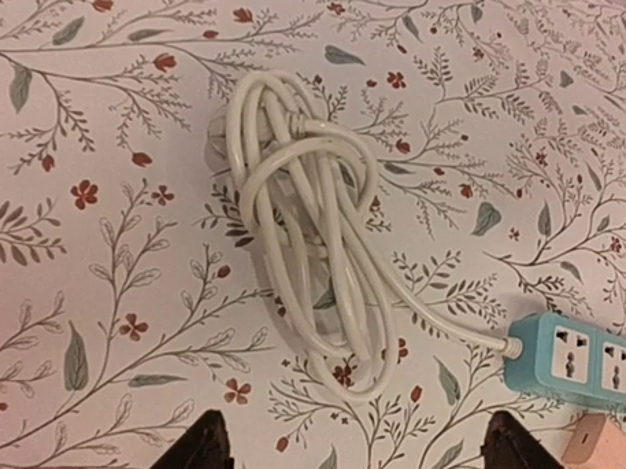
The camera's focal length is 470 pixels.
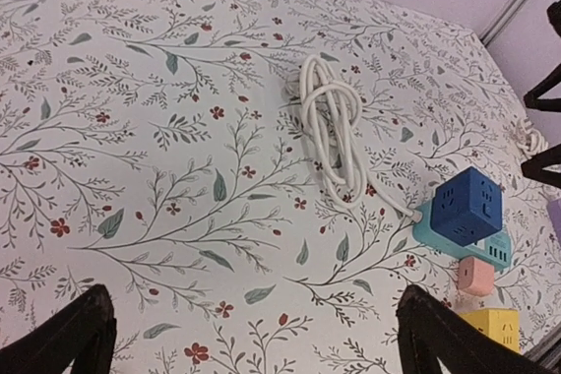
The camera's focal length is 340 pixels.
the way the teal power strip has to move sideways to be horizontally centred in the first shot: left.
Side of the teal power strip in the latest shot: right.
